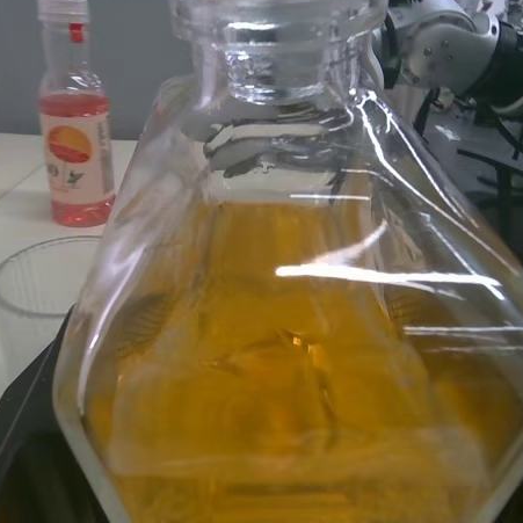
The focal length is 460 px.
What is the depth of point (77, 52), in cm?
39.5
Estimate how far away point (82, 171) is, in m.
0.427
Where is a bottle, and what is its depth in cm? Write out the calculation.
Pixel: (74, 104)
Endpoints: (41, 112), (108, 108)
Span in the image = √((108 - 41)² + (112 - 108)²) = 67 px
Actual span ≈ 5.8 cm
Distance from the camera = focal length · actual span / span in the image = 460 · 5.8 / 67 = 39.8 cm
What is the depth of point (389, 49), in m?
0.340
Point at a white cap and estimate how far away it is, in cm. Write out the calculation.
Pixel: (53, 7)
Endpoints: (38, 8), (88, 10)
Span in the image = √((88 - 38)² + (10 - 8)²) = 50 px
Actual span ≈ 4.1 cm
Distance from the camera = focal length · actual span / span in the image = 460 · 4.1 / 50 = 37.7 cm
